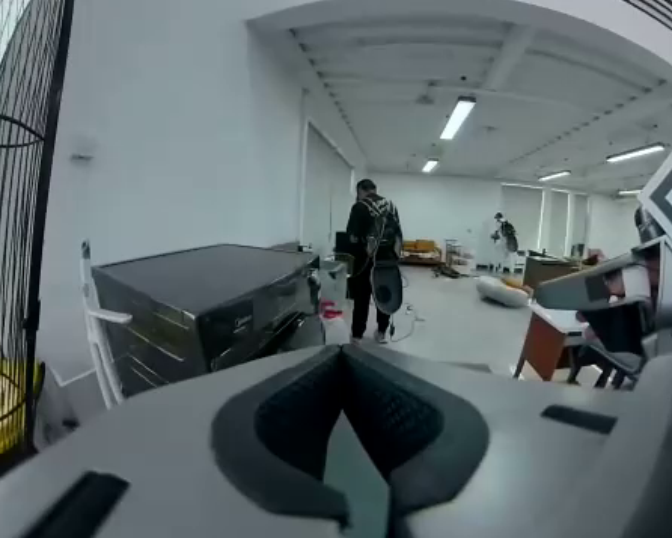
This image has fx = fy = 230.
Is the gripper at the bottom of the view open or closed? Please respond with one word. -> Closed
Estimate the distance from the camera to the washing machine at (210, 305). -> about 0.38 m
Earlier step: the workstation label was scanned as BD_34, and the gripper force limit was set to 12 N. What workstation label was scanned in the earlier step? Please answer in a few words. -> BD_34
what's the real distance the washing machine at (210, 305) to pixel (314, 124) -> about 2.91 m
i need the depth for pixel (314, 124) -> about 2.55 m
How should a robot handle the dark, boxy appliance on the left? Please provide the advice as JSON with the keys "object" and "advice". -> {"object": "dark boxy appliance", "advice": "Approach slowly, avoid striking its edges, and do not attempt to lift it with the gripper."}
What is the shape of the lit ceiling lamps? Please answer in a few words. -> Long, narrow rectangles
